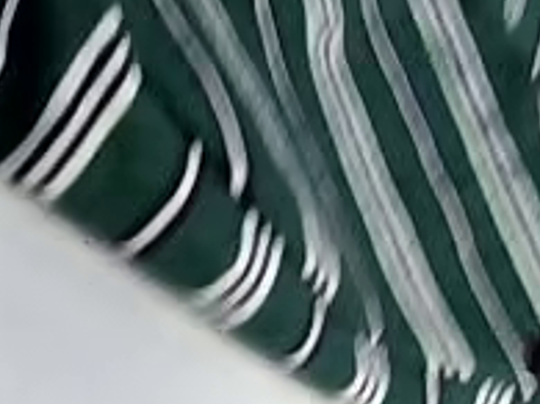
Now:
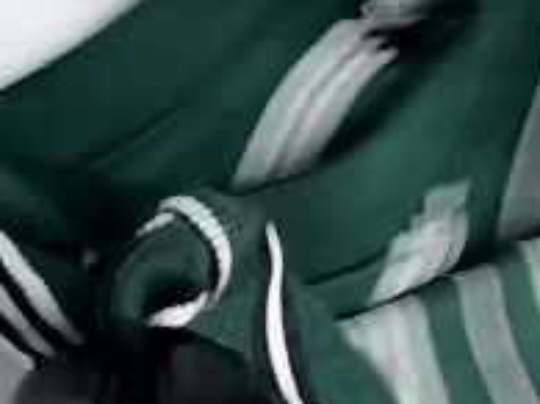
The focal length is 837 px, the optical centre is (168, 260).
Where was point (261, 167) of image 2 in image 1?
out of view
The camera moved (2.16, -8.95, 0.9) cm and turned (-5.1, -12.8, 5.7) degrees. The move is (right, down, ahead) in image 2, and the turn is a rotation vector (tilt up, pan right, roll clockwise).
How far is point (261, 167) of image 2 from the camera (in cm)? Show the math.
Same point in image 1: out of view, so can't triangulate
Depth ≈ 14.1 cm
